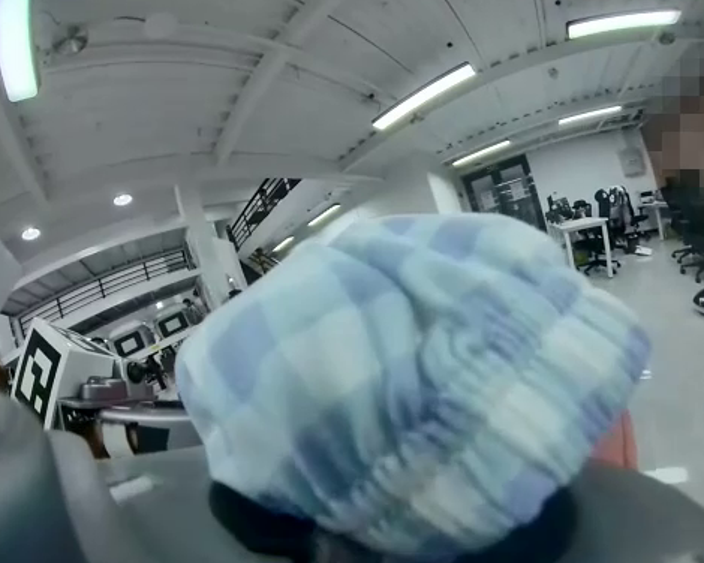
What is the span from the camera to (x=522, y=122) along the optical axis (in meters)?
3.262

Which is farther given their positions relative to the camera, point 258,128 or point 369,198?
point 369,198

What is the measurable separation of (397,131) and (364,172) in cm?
147.5

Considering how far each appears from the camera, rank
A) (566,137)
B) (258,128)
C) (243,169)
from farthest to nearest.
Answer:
1. (566,137)
2. (243,169)
3. (258,128)

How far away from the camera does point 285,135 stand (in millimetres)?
2847

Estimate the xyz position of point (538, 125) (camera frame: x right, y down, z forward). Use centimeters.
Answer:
(365.3, -347.4, 332.8)

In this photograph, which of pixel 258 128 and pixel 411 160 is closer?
pixel 258 128

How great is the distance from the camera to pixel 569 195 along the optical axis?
3.675m

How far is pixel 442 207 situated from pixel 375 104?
258.1 cm

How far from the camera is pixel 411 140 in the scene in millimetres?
3821

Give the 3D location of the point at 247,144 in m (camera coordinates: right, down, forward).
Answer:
(-1.397, -1.800, 2.754)

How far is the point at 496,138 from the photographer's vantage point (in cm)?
371.4

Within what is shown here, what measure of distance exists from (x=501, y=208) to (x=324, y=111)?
15.581 feet

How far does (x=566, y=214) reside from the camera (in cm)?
274.0

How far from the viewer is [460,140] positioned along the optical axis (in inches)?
161.58

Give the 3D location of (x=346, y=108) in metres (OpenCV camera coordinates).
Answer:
(-0.141, -2.226, 2.632)

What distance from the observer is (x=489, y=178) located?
4.930 m

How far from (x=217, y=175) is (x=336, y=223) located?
352.3cm

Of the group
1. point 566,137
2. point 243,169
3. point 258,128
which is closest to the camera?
point 258,128

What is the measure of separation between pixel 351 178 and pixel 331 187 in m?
0.628

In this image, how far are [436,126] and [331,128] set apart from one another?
6.163 ft

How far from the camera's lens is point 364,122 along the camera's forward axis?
302.3 cm

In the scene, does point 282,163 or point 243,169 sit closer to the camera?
point 243,169
